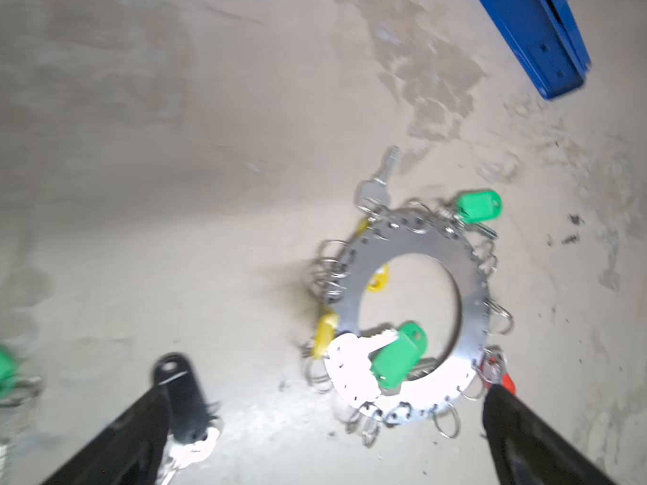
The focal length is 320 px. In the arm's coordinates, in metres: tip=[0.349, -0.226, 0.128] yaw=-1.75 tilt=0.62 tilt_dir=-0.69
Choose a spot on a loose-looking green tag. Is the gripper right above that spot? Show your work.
Loose-looking green tag: at (478, 207)
Spot straight below the gripper: (263, 314)
Error right in the image ≈ 0.170 m
Error up in the image ≈ 0.068 m
Image right, in the arm's axes = (cos(yaw), sin(yaw)) = (cos(-1.75), sin(-1.75)) = (-0.178, -0.984)
Image up, in the arm's axes = (-sin(yaw), cos(yaw)) = (0.984, -0.178)
Move = error right × image right + error up × image up = 0.170 × (-0.178, -0.984) + 0.068 × (0.984, -0.178) = (0.037, -0.179) m
New position = tip + move = (0.349, -0.226) + (0.037, -0.179) = (0.386, -0.405) m
Distance to move = √(0.037² + (-0.179)²) = 0.183 m
Lined up (within 0.02 m)? 0.183 ≥ 0.02, so no
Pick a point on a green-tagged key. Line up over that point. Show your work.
Green-tagged key: at (396, 359)
Spot straight below the gripper: (263, 314)
Error right in the image ≈ 0.094 m
Error up in the image ≈ -0.036 m
Image right, in the arm's axes = (cos(yaw), sin(yaw)) = (cos(-1.75), sin(-1.75)) = (-0.178, -0.984)
Image up, in the arm's axes = (-sin(yaw), cos(yaw)) = (0.984, -0.178)
Move = error right × image right + error up × image up = 0.094 × (-0.178, -0.984) + (-0.036) × (0.984, -0.178) = (-0.052, -0.086) m
New position = tip + move = (0.349, -0.226) + (-0.052, -0.086) = (0.297, -0.312) m
Distance to move = √((-0.052)² + (-0.086)²) = 0.100 m
Lined up before moving (within 0.02 m)? 0.100 ≥ 0.02, so no
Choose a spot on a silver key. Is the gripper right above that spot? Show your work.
Silver key: at (374, 197)
Spot straight below the gripper: (263, 314)
Error right in the image ≈ 0.078 m
Error up in the image ≈ 0.073 m
Image right, in the arm's axes = (cos(yaw), sin(yaw)) = (cos(-1.75), sin(-1.75)) = (-0.178, -0.984)
Image up, in the arm's axes = (-sin(yaw), cos(yaw)) = (0.984, -0.178)
Move = error right × image right + error up × image up = 0.078 × (-0.178, -0.984) + 0.073 × (0.984, -0.178) = (0.058, -0.090) m
New position = tip + move = (0.349, -0.226) + (0.058, -0.090) = (0.407, -0.316) m
Distance to move = √(0.058² + (-0.090)²) = 0.107 m
Lined up (within 0.02 m)? 0.107 ≥ 0.02, so no
